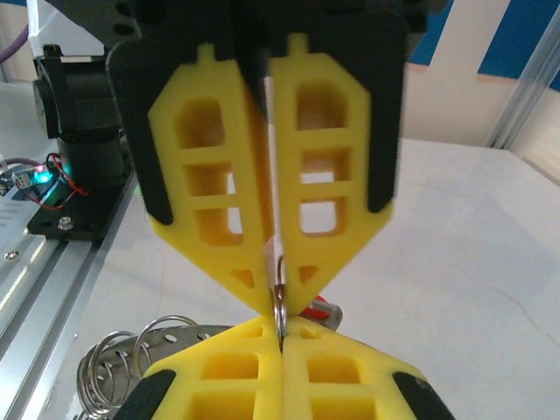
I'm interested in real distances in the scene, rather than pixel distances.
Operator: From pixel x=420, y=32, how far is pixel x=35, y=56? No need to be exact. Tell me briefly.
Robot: 330 millimeters
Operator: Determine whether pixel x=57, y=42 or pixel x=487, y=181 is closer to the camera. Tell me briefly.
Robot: Should be pixel x=57, y=42.
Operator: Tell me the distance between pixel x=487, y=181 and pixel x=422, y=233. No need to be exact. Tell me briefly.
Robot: Looks like 249 millimeters.
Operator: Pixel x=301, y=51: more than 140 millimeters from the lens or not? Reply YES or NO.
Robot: NO
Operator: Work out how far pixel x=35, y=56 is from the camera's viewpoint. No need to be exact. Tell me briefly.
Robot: Roughly 295 millimeters.
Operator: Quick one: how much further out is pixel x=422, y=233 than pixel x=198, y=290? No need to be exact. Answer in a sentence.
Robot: Pixel x=422, y=233 sits 125 millimeters further back.
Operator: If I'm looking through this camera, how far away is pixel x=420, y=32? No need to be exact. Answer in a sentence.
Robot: It's 98 millimeters away.
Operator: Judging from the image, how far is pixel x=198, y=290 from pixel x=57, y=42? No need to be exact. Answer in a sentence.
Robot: It comes to 241 millimeters.
